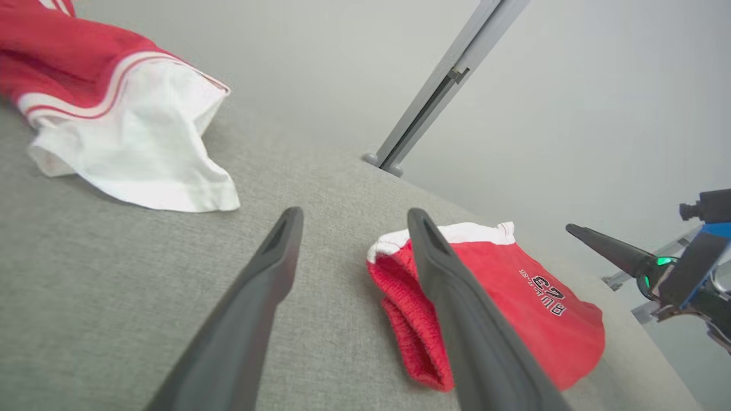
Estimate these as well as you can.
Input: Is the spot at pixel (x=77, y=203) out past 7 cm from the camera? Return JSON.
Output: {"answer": true}
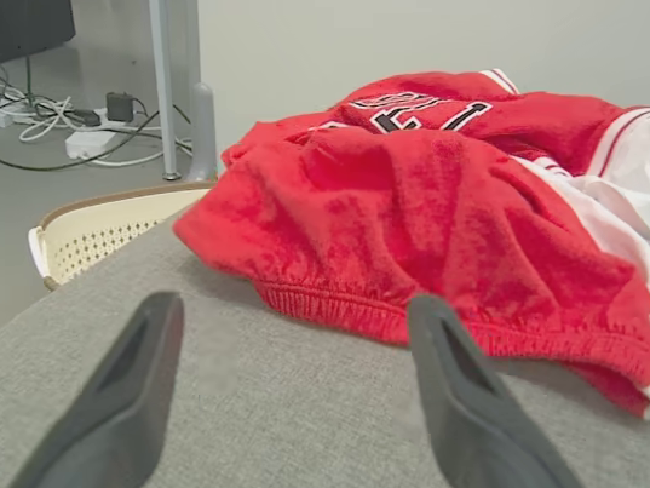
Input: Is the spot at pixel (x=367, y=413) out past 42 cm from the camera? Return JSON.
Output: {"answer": false}
